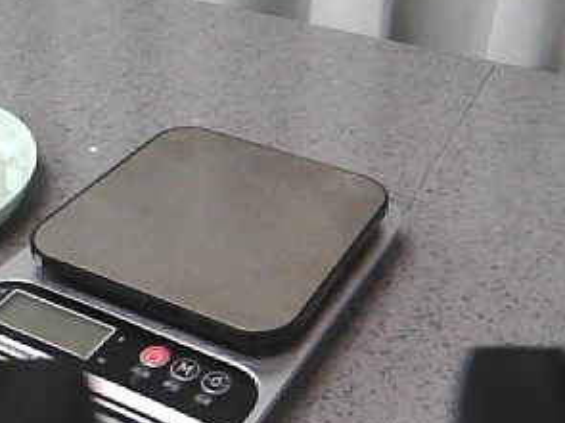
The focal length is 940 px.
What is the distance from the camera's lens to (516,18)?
0.732 metres

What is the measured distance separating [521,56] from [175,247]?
406 millimetres

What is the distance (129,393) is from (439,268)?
190mm

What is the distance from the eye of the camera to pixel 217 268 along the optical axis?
42.8 cm

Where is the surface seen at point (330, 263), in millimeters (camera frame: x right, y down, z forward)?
(22, 24, 434)

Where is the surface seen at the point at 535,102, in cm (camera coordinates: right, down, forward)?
(17.8, -7.7, 66.7)

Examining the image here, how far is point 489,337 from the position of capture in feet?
1.493

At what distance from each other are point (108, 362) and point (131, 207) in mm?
96

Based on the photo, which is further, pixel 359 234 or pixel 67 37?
pixel 67 37

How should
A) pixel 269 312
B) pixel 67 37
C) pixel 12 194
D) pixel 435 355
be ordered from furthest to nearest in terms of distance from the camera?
1. pixel 67 37
2. pixel 12 194
3. pixel 435 355
4. pixel 269 312

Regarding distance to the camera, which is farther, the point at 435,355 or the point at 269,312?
the point at 435,355

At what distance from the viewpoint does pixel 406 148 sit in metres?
0.602

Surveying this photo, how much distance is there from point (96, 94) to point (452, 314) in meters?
0.301

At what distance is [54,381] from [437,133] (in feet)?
1.761

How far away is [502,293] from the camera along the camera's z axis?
0.484 metres

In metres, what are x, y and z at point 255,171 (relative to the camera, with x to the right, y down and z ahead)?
(-0.014, -0.021, 0.500)

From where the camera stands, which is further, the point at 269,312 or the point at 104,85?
the point at 104,85

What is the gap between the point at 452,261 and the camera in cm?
50.5

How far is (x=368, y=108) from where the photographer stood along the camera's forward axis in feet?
2.123

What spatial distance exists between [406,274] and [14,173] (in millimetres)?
223

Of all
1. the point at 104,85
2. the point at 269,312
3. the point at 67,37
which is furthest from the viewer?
the point at 67,37

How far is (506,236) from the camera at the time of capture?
526 millimetres

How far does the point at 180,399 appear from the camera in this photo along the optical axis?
1.248 ft
